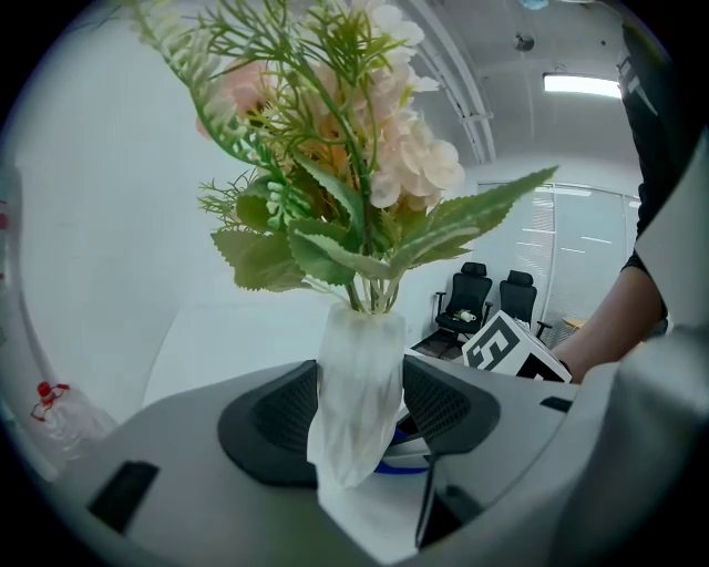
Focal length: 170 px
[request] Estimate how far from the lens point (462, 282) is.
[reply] roughly 177.1 cm
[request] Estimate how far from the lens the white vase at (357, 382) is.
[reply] roughly 8.2 cm
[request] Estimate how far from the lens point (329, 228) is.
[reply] roughly 7.3 cm
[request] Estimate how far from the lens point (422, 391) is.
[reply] roughly 7.1 cm
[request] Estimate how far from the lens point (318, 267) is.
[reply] roughly 7.7 cm
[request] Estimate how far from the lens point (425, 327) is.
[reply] roughly 171.7 cm
